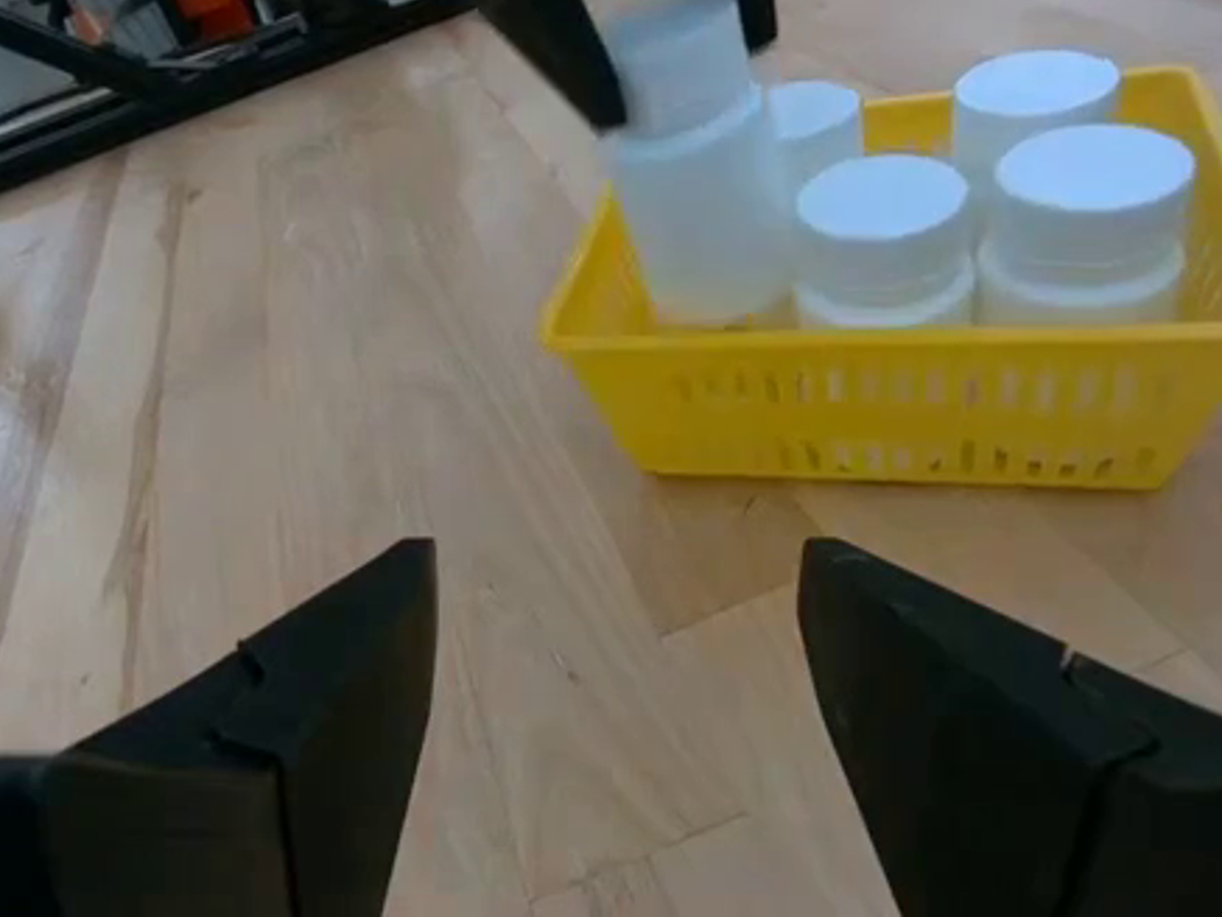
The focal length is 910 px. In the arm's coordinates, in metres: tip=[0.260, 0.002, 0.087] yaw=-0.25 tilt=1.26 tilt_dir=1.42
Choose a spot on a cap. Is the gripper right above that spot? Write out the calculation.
Cap: pixel (683, 48)
Spot straight below the gripper: (742, 910)
Gap right in the image ~ 0.028 m, ignoring height (the point only appears left of the landing spot because of the viewpoint)
Gap up in the image ~ 0.117 m
Image right, in the arm's axes = (cos(yaw), sin(yaw)) = (cos(-0.25), sin(-0.25)) = (0.969, -0.247)
Image up, in the arm's axes = (-sin(yaw), cos(yaw)) = (0.247, 0.969)
Move = gap right * image right + gap up * image up = 0.028 * (0.969, -0.247) + 0.117 * (0.247, 0.969) = (0.056, 0.106) m
New position = tip + move = (0.260, 0.002) + (0.056, 0.106) = (0.316, 0.108) m
Distance to move = sqrt(0.056**2 + 0.106**2) = 0.120 m
Lined up (within 0.02 m)? 0.120 >= 0.02, so no
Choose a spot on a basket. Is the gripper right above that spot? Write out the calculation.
Basket: pixel (943, 415)
Spot straight below the gripper: (742, 910)
Gap right in the image ~ 0.065 m
Gap up in the image ~ 0.084 m
Image right, in the arm's axes = (cos(yaw), sin(yaw)) = (cos(-0.25), sin(-0.25)) = (0.969, -0.247)
Image up, in the arm's axes = (-sin(yaw), cos(yaw)) = (0.247, 0.969)
Move = gap right * image right + gap up * image up = 0.065 * (0.969, -0.247) + 0.084 * (0.247, 0.969) = (0.084, 0.065) m
New position = tip + move = (0.260, 0.002) + (0.084, 0.065) = (0.344, 0.067) m
Distance to move = sqrt(0.084**2 + 0.065**2) = 0.106 m
Lined up (within 0.02 m)? 0.106 >= 0.02, so no
